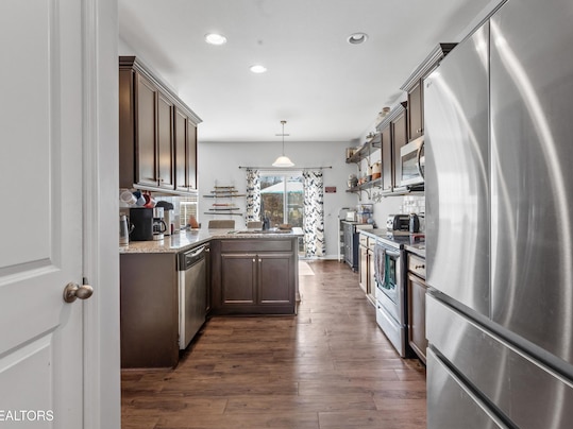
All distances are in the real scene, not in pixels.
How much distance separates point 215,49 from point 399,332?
3.00 m

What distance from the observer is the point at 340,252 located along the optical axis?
7345 millimetres

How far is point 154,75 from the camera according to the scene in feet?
9.25

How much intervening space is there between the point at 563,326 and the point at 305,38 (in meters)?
2.82

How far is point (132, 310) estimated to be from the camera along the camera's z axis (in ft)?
8.40

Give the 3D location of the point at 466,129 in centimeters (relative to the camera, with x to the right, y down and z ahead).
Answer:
(57, -27, 101)

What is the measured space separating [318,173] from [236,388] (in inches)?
225

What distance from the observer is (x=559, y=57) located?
0.65 m

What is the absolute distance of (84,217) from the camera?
1125 mm

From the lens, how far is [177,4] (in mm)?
2345

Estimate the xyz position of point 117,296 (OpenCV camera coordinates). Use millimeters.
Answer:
(-673, 329, 1337)

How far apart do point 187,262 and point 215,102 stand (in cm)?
277

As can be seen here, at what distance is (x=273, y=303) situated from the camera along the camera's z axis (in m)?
3.61

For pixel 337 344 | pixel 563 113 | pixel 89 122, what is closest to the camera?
pixel 563 113

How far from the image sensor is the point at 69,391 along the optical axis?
107 centimetres

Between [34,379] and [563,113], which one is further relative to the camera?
[34,379]

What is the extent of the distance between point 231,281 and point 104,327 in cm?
237

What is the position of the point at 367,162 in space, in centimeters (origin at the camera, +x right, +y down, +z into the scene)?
(162, -103, 644)

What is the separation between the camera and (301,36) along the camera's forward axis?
2779mm

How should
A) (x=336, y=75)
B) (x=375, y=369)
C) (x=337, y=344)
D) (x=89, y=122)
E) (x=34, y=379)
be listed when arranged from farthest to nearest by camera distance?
(x=336, y=75) > (x=337, y=344) > (x=375, y=369) > (x=89, y=122) > (x=34, y=379)

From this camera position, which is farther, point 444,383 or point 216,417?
point 216,417

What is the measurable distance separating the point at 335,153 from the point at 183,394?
618 cm

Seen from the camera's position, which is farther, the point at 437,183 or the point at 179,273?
the point at 179,273
